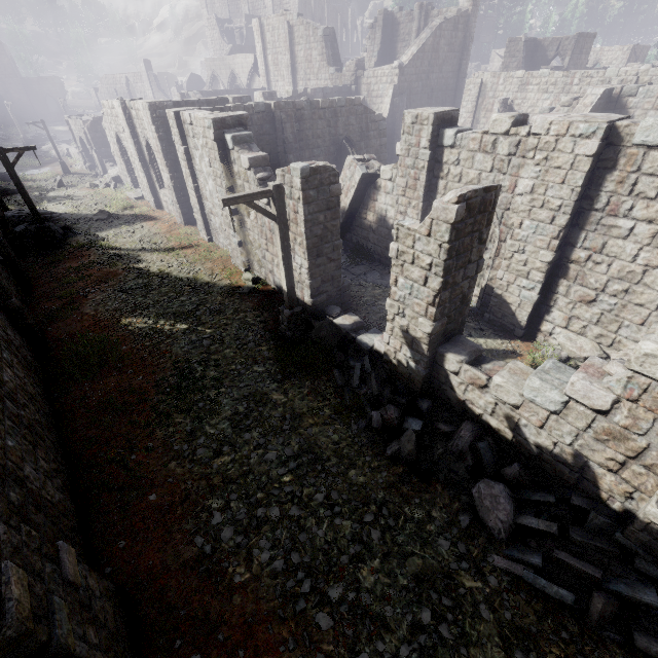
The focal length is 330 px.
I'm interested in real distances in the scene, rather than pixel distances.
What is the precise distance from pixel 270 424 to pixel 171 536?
287 cm

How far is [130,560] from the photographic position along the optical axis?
18.7ft

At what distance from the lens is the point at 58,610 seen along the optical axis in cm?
345

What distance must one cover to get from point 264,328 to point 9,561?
28.0 feet

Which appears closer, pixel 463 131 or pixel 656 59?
pixel 463 131

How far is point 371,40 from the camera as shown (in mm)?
36844

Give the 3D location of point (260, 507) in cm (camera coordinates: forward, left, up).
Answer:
(641, 133, -348)

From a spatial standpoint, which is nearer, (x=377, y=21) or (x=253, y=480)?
(x=253, y=480)

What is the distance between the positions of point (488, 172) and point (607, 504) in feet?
28.7

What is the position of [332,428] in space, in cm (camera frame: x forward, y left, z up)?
(787, -9, -237)

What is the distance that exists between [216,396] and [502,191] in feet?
33.0

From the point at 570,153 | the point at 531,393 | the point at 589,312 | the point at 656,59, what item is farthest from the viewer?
the point at 656,59

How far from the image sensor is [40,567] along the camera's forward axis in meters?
3.59

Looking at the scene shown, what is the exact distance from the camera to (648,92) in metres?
16.1

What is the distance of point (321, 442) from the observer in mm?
7578

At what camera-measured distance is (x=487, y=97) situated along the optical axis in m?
25.1

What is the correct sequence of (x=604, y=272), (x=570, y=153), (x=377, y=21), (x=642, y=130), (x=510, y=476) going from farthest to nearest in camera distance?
(x=377, y=21) → (x=604, y=272) → (x=570, y=153) → (x=642, y=130) → (x=510, y=476)

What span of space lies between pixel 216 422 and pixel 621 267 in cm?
1073

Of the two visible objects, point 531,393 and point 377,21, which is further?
point 377,21

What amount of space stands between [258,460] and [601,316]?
966 centimetres

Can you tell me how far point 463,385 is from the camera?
713 centimetres

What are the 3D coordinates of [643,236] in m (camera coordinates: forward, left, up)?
(7.62, -7.28, 2.13)

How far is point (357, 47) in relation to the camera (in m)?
70.8
